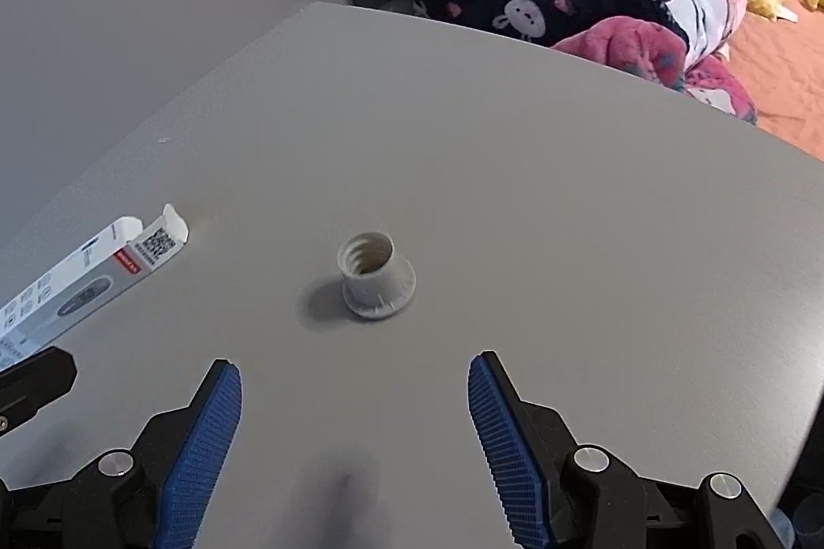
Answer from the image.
Locate the open white carton with one point. Return JSON. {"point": [83, 292]}
Find the small grey cap. Give the pixel, then the depth in centimeters. Return JSON. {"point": [376, 276], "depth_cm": 18.9}
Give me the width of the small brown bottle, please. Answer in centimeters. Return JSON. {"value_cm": null}
